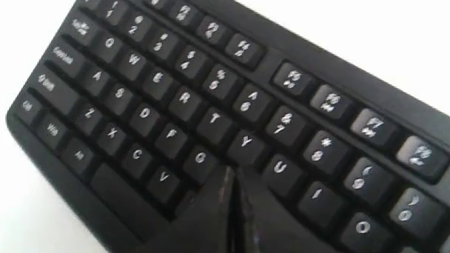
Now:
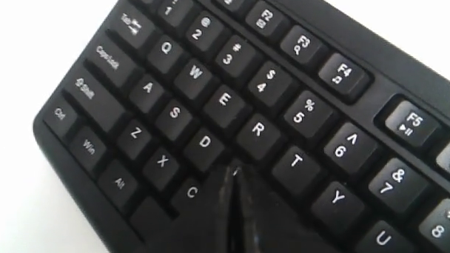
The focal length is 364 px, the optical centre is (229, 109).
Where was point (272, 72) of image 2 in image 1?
[190, 52]
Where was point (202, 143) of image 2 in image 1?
[141, 114]
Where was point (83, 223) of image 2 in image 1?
[53, 196]
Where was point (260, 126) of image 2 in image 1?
[183, 95]
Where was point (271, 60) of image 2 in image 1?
[189, 43]
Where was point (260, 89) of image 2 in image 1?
[182, 66]
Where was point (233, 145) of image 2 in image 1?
[165, 112]
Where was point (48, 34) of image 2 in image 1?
[15, 44]
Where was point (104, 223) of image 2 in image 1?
[69, 190]
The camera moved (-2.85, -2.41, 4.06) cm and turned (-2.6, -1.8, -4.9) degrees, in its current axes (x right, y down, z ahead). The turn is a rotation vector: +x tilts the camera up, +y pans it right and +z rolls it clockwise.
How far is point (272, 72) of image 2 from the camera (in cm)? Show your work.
In image 1: (190, 52)
Lens distortion: small
Corrected for the turn = (190, 52) rotated by (2.6, 1.8, 4.9) degrees = (207, 32)
Parallax in x = 207 - 272 = -65 px
Pixels from centre = 207 - 229 = -22 px
Depth = (focal length * move right - pixels from centre * move ahead) / parallax = (364 * (-2.85) - (-22) * 4.06) / (-65) = (-1037.4 - (-89.32)) / (-65) = -948.08 / (-65) = 14.6 cm
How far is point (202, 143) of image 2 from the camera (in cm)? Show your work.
In image 1: (141, 114)
Lens distortion: small
Corrected for the turn = (141, 114) rotated by (2.6, 1.8, 4.9) degrees = (154, 91)
Parallax in y = 91 - 143 = -52 px
Pixels from centre = 91 - 109 = -18 px
Depth = (focal length * move down - pixels from centre * move ahead) / parallax = (364 * (-2.41) - (-18) * 4.06) / (-52) = (-877.24 - (-73.08)) / (-52) = -804.16 / (-52) = 15.5 cm
